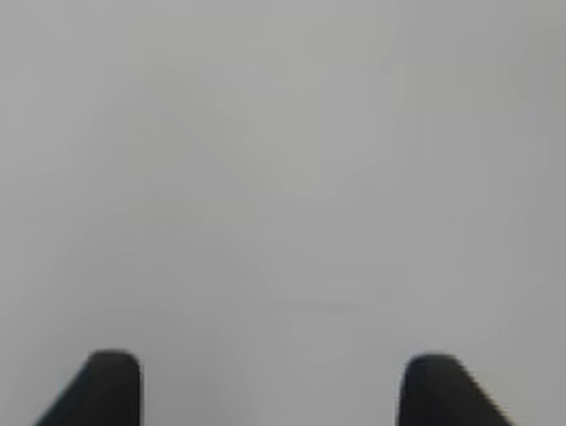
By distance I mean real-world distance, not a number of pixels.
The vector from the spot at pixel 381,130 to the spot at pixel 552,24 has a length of 11.4 centimetres.
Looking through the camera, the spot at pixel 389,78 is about 46.3 centimetres away.
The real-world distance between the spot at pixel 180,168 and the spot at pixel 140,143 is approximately 2.2 centimetres.
